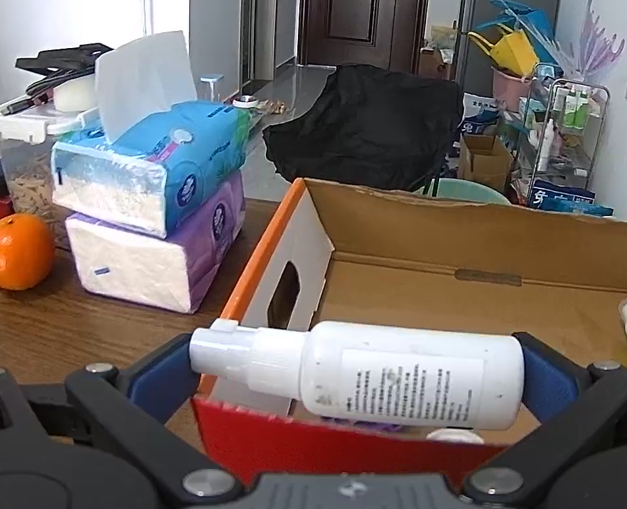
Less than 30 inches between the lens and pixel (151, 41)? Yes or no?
yes
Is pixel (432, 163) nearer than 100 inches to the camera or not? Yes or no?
yes
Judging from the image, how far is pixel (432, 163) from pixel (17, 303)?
50.0 inches
